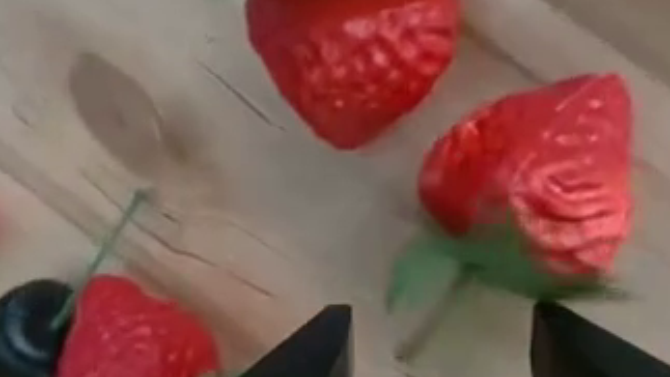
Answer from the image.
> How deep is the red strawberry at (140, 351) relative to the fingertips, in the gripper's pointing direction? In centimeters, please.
1.4 cm
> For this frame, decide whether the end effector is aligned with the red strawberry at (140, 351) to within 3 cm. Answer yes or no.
no
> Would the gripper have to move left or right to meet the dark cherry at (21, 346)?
left
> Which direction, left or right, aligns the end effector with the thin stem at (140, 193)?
left
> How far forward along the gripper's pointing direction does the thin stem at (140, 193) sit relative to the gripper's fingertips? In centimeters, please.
3.9 cm
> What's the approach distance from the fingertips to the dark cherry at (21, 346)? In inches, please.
1.0 in
